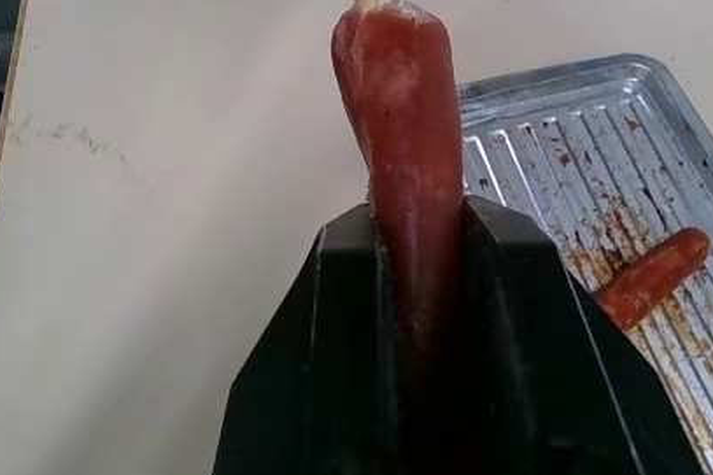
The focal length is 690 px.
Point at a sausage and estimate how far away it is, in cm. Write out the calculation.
Position in the image: (640, 286)
Edges: (642, 258), (671, 291)
Size in pixels = √((671 - 642)² + (291 - 258)²) = 44 px
Real size ≈ 1.6 cm
Depth = focal length × real size / size in pixels = 690 × 1.6 / 44 = 25.1 cm
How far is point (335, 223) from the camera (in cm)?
8.8
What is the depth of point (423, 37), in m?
0.098
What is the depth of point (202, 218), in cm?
27.2
